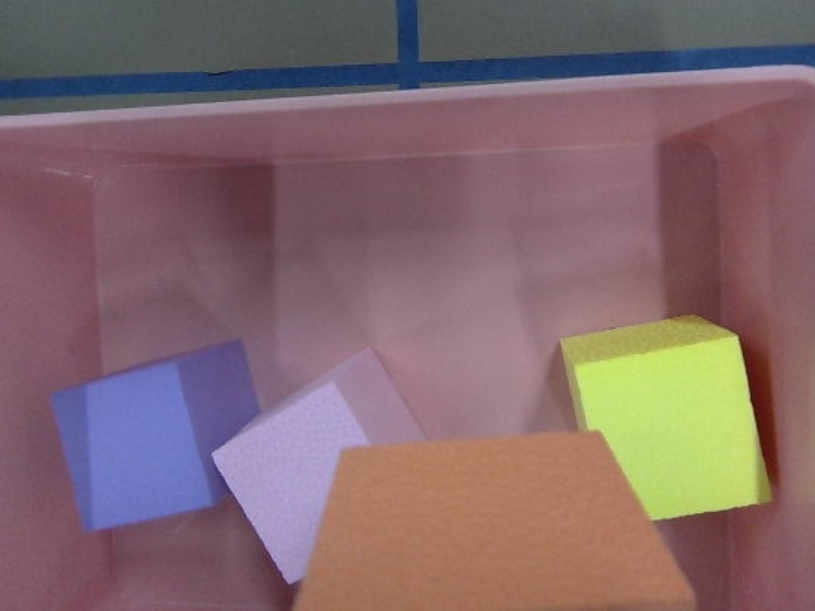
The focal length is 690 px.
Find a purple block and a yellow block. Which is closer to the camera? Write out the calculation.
Purple block: at (143, 427), depth ≈ 28.4 cm
Yellow block: at (662, 386), depth ≈ 25.5 cm
Depths: 25.5 < 28.4
Answer: yellow block
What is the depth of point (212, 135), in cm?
26.6
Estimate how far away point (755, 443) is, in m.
0.25
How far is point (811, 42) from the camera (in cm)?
30.2
